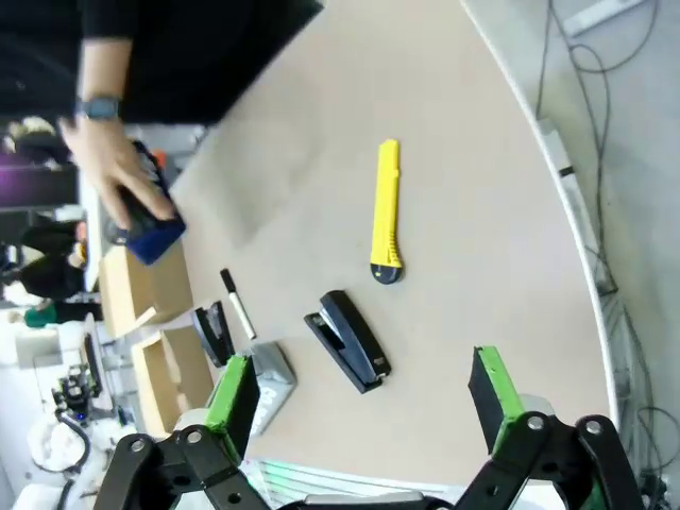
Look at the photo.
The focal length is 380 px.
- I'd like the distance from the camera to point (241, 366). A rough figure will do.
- I'd say 13 centimeters.
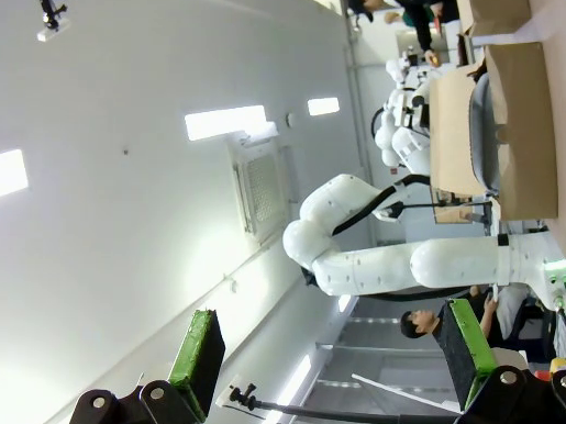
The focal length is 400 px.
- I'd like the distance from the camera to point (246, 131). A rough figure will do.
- I'd say 317 centimeters.
